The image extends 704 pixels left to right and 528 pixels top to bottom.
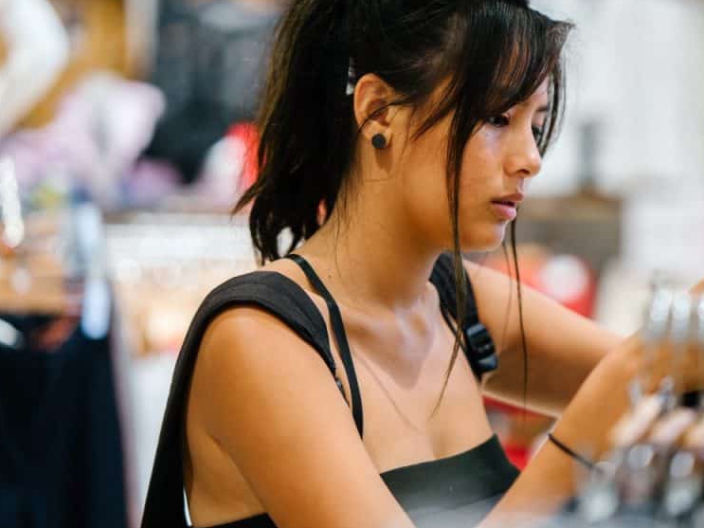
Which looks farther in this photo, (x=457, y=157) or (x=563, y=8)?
(x=563, y=8)

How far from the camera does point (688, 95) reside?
7145 millimetres

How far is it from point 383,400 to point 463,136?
0.30 meters

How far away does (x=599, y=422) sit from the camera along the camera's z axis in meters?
2.04

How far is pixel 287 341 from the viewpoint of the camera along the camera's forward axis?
2.29m

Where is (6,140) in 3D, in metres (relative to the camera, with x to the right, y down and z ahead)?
(-0.94, -0.34, 7.14)

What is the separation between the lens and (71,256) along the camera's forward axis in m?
4.65

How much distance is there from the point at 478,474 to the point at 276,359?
1.48 ft

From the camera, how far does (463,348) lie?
2.95m

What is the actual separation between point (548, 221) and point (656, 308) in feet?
19.7

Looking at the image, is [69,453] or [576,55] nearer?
[576,55]

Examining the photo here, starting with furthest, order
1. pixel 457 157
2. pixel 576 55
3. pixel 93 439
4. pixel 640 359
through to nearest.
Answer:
pixel 93 439 → pixel 576 55 → pixel 457 157 → pixel 640 359

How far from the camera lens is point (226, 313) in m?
2.33

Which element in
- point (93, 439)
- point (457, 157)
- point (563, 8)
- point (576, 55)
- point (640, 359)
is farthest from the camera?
point (563, 8)

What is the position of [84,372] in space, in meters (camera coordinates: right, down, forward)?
(-0.46, 0.19, 4.52)

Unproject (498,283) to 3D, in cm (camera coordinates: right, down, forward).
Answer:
(17, 2, 310)

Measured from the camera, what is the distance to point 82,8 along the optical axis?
7.64 meters

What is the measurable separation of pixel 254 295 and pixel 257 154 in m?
0.50

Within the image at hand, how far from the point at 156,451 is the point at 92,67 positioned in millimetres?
5342

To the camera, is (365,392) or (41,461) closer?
(365,392)

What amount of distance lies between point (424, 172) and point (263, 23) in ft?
16.4

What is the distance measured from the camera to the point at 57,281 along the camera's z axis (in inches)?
183

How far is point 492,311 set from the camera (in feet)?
10.0
